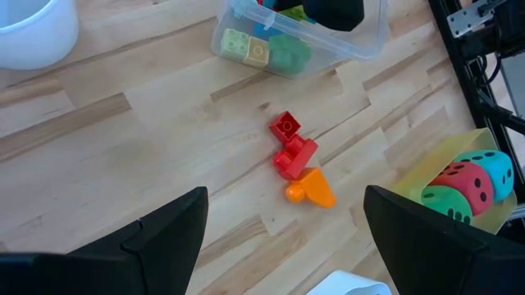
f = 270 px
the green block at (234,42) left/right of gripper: left
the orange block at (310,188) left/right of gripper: right
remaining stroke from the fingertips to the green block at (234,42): 28 centimetres
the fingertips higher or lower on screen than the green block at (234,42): lower
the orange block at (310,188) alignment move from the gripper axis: right 5 centimetres and down 13 centimetres
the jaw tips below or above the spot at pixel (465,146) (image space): below
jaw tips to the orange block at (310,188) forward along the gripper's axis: 24 centimetres
